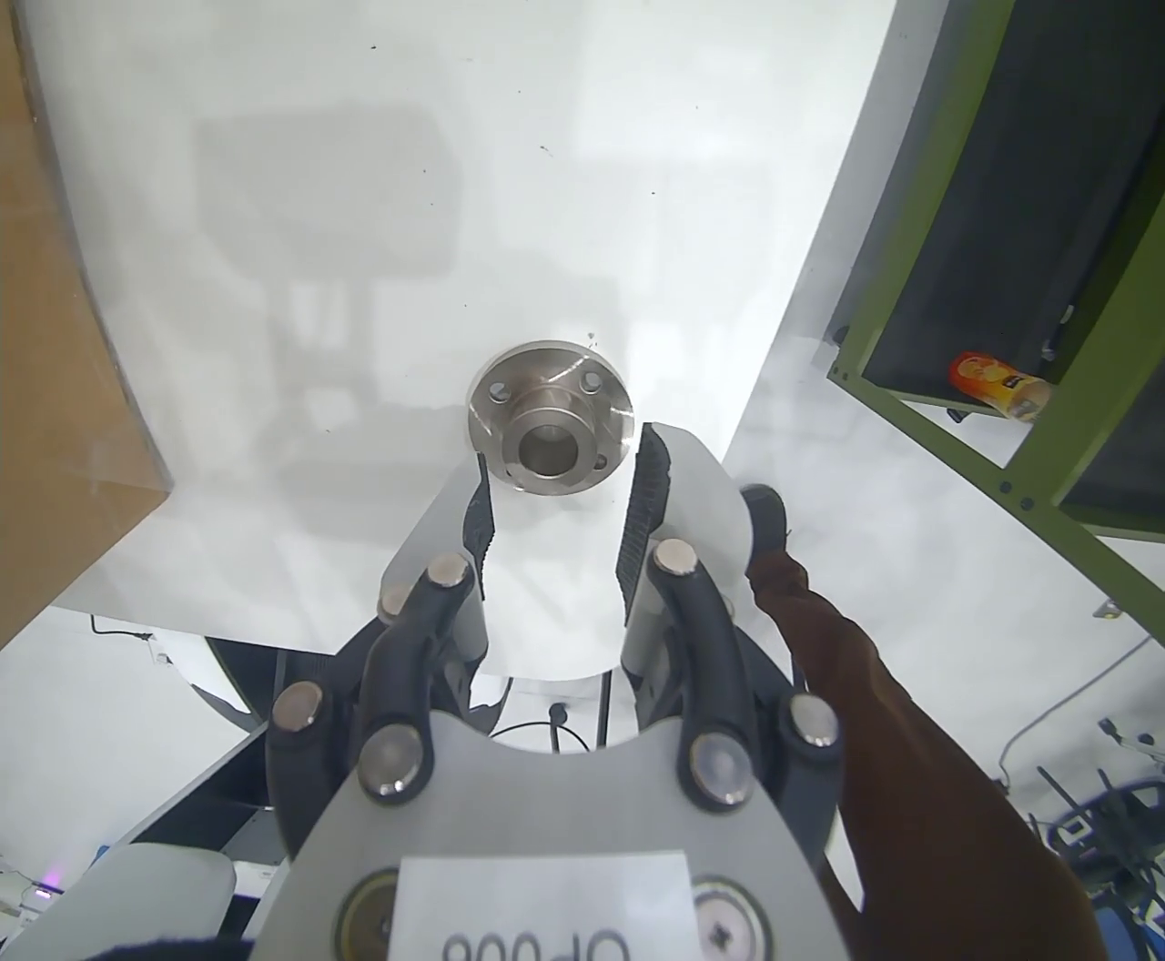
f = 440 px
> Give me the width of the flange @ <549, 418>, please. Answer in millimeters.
55
